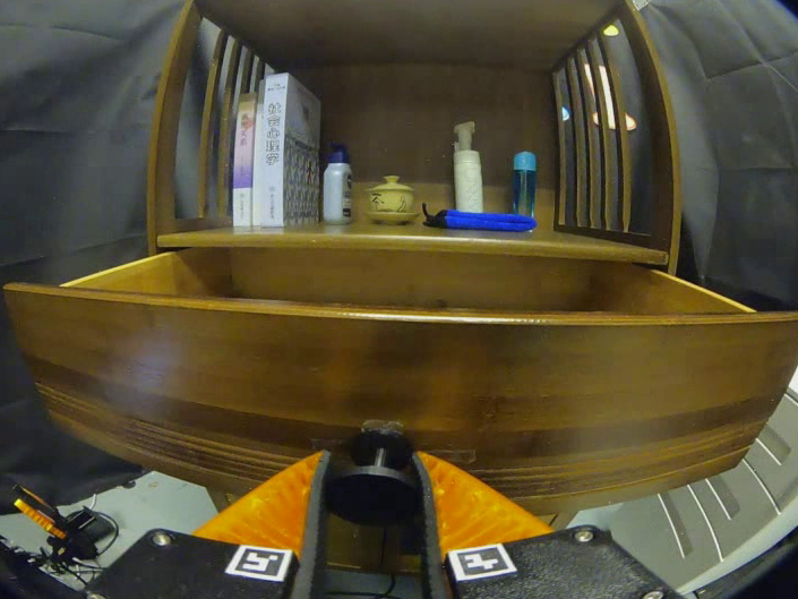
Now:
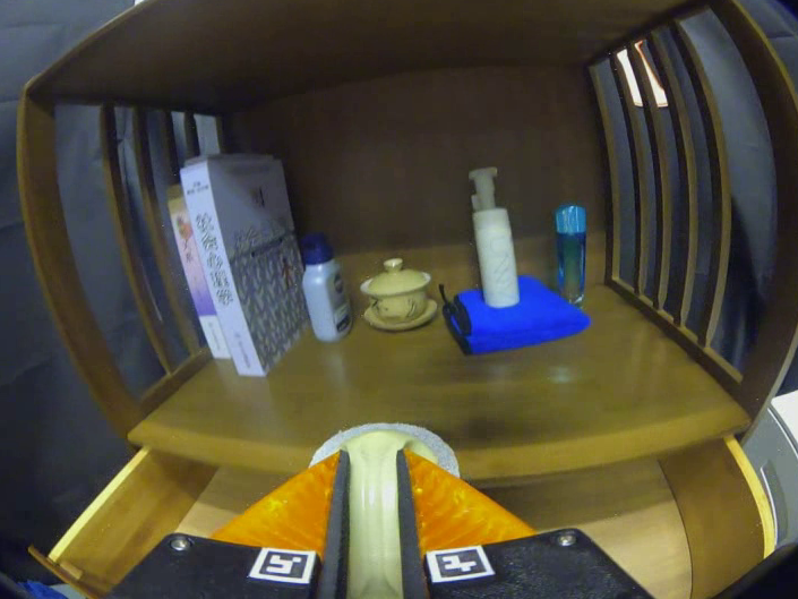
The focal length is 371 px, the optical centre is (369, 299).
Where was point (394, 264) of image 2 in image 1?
[392, 178]
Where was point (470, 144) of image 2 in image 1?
[458, 114]
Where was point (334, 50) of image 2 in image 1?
[381, 33]
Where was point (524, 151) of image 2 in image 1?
[497, 123]
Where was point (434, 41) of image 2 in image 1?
[446, 38]
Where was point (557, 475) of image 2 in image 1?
[514, 247]
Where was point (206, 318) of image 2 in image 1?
[240, 190]
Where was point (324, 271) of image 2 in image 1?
[341, 168]
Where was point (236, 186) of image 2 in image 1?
[297, 98]
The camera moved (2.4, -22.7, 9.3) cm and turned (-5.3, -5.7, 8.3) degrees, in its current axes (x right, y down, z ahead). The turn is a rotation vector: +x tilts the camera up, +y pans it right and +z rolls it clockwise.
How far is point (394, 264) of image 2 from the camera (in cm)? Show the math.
Match in image 1: (392, 178)
Lens distortion: too large to triangulate
Estimated depth ≈ 42.9 cm
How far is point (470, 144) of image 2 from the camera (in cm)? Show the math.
Match in image 1: (458, 114)
Lens distortion: too large to triangulate
Estimated depth ≈ 43.2 cm
